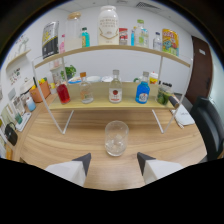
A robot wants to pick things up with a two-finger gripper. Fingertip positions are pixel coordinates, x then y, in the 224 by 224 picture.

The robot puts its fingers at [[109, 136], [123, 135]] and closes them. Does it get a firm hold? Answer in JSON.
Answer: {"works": false, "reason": "too_narrow"}

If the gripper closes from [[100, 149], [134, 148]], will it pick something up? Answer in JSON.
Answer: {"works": false, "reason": "slips"}

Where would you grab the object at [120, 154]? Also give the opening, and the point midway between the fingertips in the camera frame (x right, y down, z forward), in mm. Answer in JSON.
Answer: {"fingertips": [[102, 134], [131, 136]], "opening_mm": 82, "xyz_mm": [13, 65, 240]}

